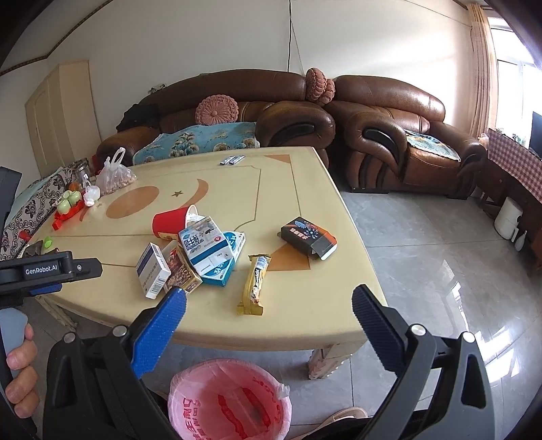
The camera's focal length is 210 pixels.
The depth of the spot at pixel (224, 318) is 27 cm.
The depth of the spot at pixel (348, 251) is 36 cm.
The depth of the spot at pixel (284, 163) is 69 cm.
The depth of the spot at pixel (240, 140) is 119 cm.
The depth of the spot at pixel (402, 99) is 138 cm.
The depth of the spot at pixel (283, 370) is 58 cm.
